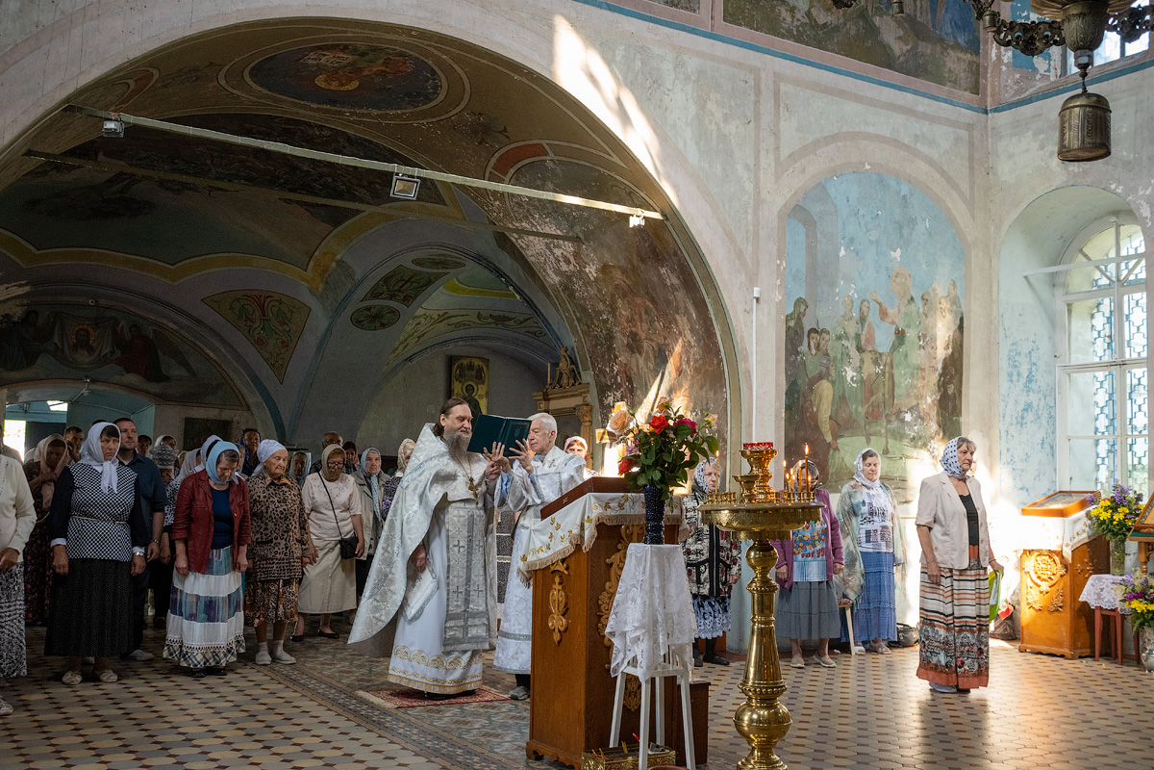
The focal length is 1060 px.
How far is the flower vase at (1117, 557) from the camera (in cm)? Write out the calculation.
Opposite edges: (1117, 539), (1118, 575)
Physical size ≈ 32.6 cm
Size in the image = √((1118 − 1117)² + (575 − 539)²) = 36 px
Depth = focal length × physical size ÷ size in the image = 1060 × 32.6 ÷ 36 = 959.9 cm
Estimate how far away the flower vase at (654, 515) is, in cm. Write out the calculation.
Opposite edges: (654, 485), (654, 544)
Physical size ≈ 26.7 cm
Size in the image = 544 − 485 = 59 px
Depth = focal length × physical size ÷ size in the image = 1060 × 26.7 ÷ 59 = 479.7 cm
